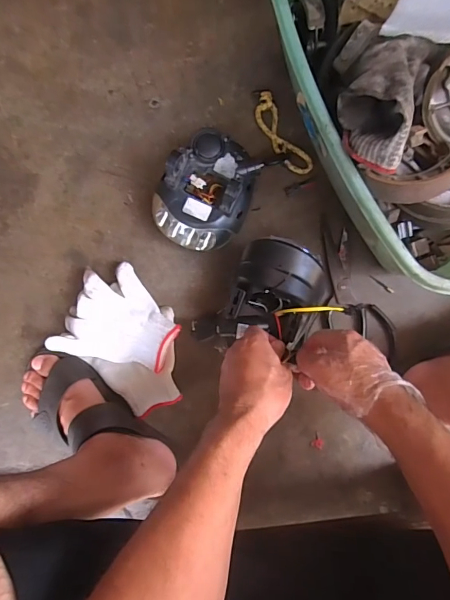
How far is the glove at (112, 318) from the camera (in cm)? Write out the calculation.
Opposite edges: (79, 294), (174, 339)
Physical size ≈ 14.0 cm
Apparent size = √((174 − 79)² + (339 − 294)²) = 105 px
Focal length ≈ 410 px
Distance = focal length × physical size ÷ apparent size = 410 × 14.0 ÷ 105 = 54.7 cm
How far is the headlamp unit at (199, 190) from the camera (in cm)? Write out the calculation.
Opposite edges: (227, 136), (184, 248)
Physical size ≈ 15.1 cm
Apparent size = √((227 − 184)² + (248 − 136)²) = 120 px
Distance = focal length × physical size ÷ apparent size = 410 × 15.1 ÷ 120 = 51.6 cm
